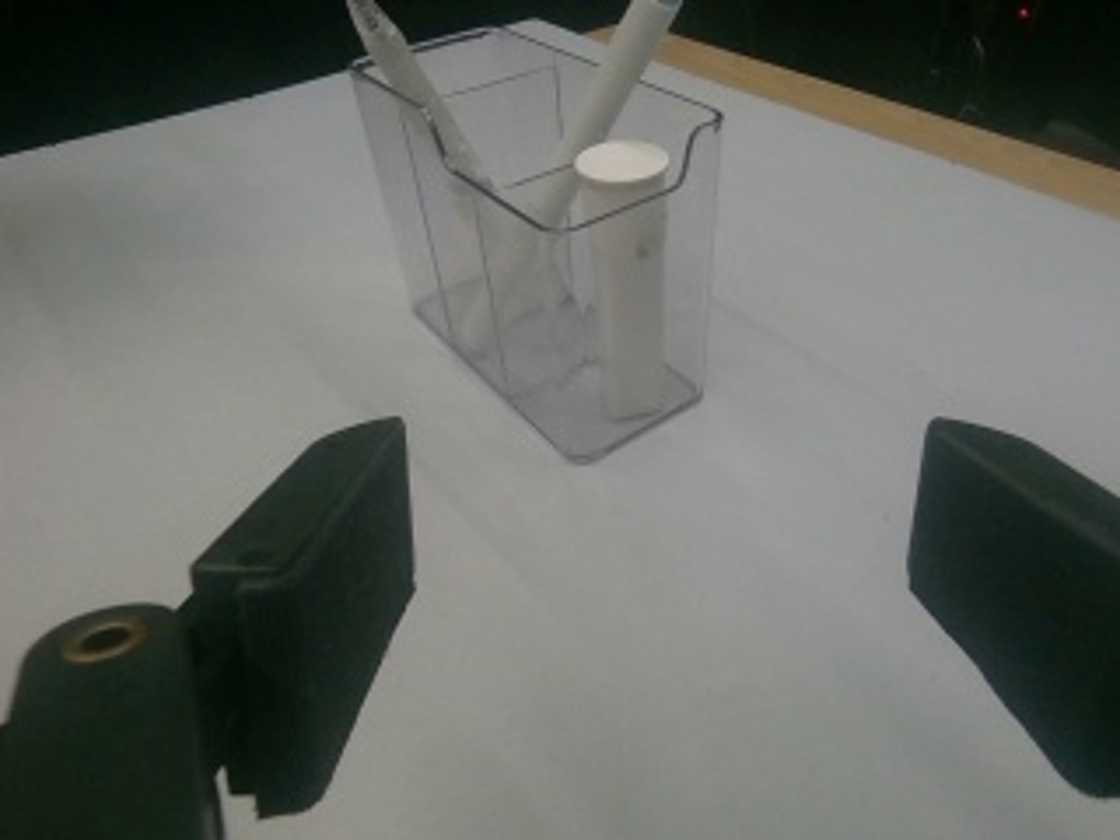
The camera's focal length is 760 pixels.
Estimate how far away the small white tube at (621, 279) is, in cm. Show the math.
Physical span: about 8.7 cm
Endpoints: (621, 141), (621, 418)
Apparent span = 418 - 141 = 277 px
Depth = focal length * physical span / apparent span = 760 * 8.7 / 277 = 23.9 cm
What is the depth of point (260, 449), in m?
0.268
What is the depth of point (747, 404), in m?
0.272
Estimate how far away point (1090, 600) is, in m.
0.070
